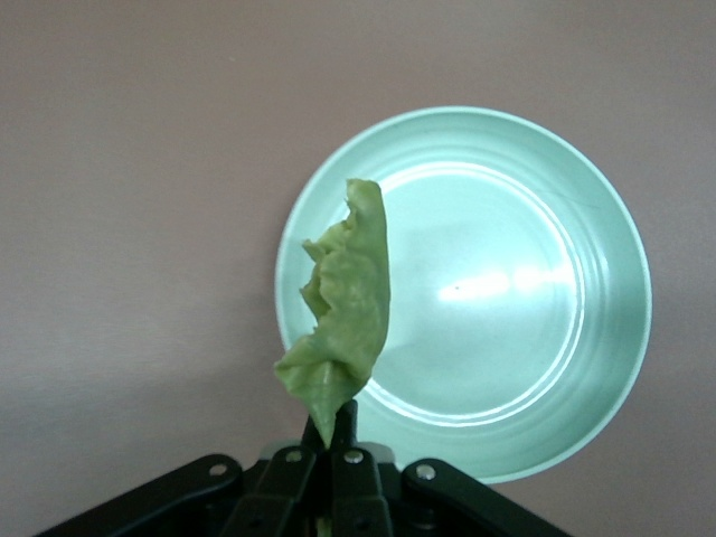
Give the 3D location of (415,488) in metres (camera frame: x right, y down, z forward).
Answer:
(0.013, 0.053, 0.106)

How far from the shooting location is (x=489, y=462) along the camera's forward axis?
0.226 m

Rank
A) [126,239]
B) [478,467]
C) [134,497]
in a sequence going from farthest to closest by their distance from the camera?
[126,239], [478,467], [134,497]

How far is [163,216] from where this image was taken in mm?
252

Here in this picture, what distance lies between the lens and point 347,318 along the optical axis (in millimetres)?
122

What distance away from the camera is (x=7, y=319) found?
0.781 feet

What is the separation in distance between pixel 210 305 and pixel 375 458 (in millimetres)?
157

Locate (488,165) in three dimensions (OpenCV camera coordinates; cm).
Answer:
(7.6, -6.5, 26.1)

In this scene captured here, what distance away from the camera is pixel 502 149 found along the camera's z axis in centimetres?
25.8

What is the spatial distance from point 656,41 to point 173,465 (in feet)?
1.314

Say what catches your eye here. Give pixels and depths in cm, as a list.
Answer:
- crinkled green leaf (341, 302): 12.2 cm

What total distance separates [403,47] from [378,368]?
0.203 m

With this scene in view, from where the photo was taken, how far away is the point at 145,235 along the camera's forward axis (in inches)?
9.83

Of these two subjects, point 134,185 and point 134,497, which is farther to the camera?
point 134,185

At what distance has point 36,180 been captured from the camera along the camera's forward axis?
0.823 ft

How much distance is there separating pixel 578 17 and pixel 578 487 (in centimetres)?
29.8

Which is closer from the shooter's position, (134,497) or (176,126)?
(134,497)

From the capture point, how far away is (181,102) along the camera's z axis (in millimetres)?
263
